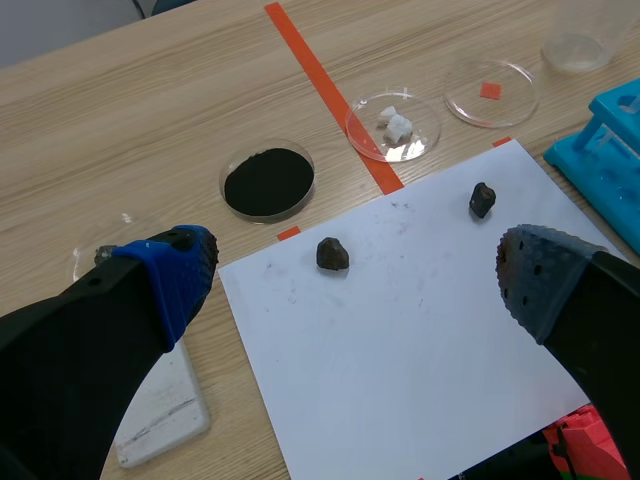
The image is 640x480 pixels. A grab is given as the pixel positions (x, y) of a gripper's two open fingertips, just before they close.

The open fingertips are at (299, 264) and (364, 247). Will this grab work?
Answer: Yes

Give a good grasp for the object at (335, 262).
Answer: [[304, 261], [361, 253]]

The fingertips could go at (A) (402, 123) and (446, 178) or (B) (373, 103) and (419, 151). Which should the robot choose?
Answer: B

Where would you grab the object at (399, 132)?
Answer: [[373, 137], [414, 116]]

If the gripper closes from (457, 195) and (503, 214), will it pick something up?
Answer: Yes

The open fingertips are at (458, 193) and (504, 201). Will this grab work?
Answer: Yes

